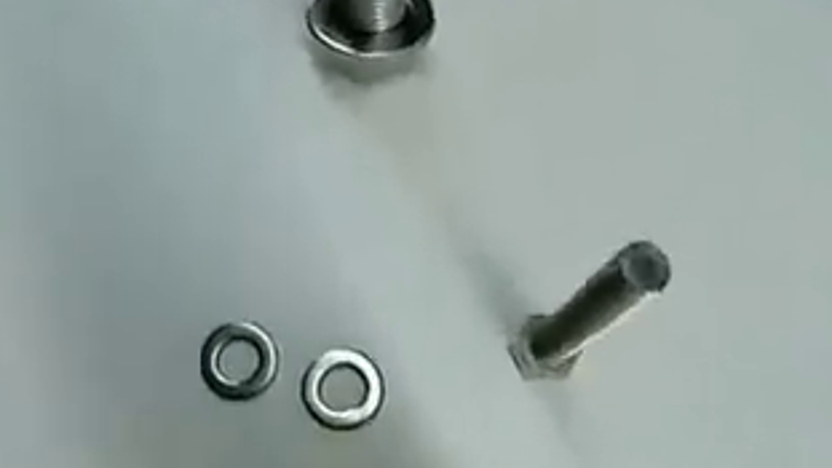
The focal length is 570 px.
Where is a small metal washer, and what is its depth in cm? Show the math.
Position in the image: (343, 359)
Edge pixels: (315, 417), (370, 362)
Apparent span = sqrt((370 - 315)^2 + (417 - 362)^2) = 78 px
True span: about 1.8 cm
Depth = focal length * true span / apparent span = 570 * 1.8 / 78 = 13.2 cm
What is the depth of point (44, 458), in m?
0.132
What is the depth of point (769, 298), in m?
0.139
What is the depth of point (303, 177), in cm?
15.0
